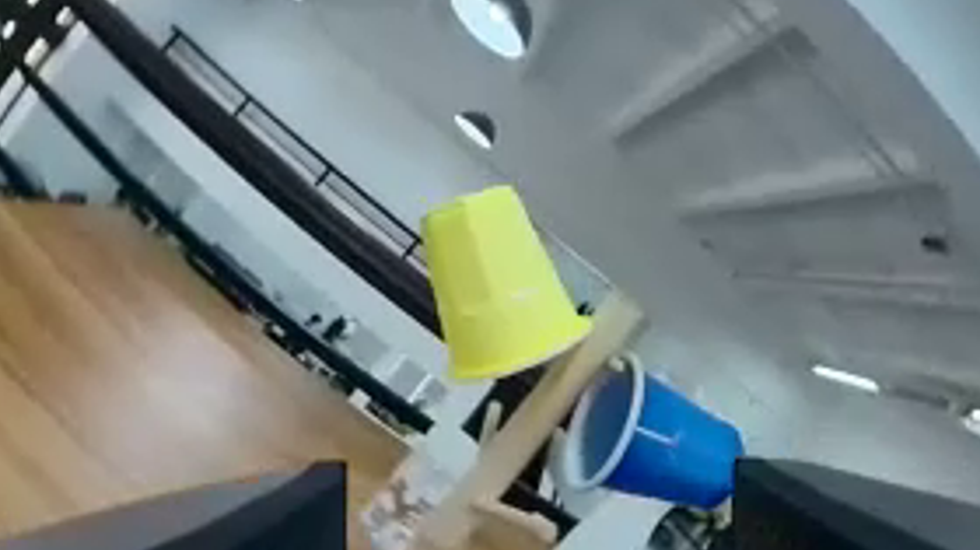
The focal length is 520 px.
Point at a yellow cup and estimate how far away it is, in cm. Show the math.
Pixel: (505, 310)
Edge pixels: (470, 199), (525, 365)
Size in the image = √((525 − 470)² + (365 − 199)²) = 175 px
Physical size ≈ 7.6 cm
Depth = focal length × physical size ÷ size in the image = 520 × 7.6 ÷ 175 = 22.6 cm
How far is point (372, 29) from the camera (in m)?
6.356
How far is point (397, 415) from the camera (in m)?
0.997
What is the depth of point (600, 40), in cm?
503.5
